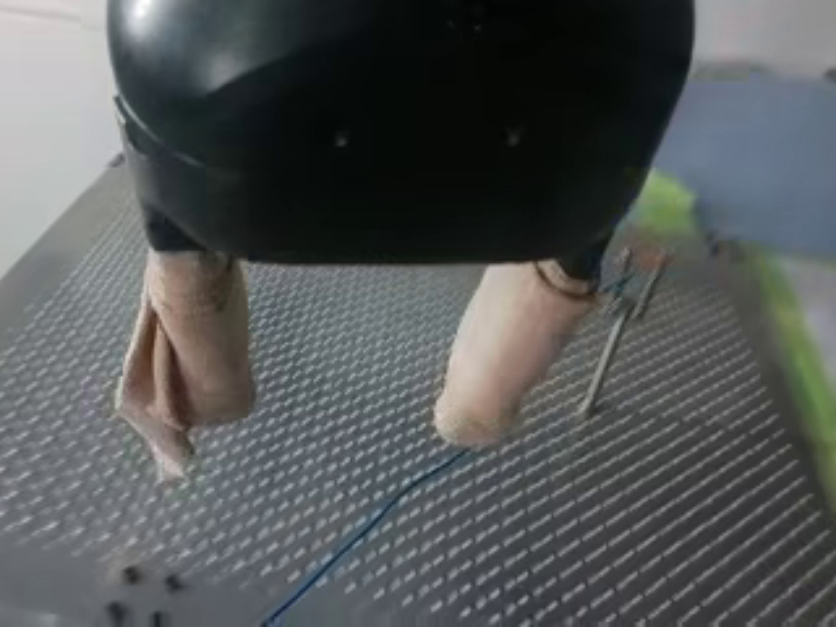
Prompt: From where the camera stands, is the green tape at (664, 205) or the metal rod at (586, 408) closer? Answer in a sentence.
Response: Checking the green tape at (664, 205) against the metal rod at (586, 408), the one with less depth is the metal rod.

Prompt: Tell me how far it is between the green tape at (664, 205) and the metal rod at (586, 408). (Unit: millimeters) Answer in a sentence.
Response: The distance from the green tape at (664, 205) to the metal rod at (586, 408) is 456 millimeters.

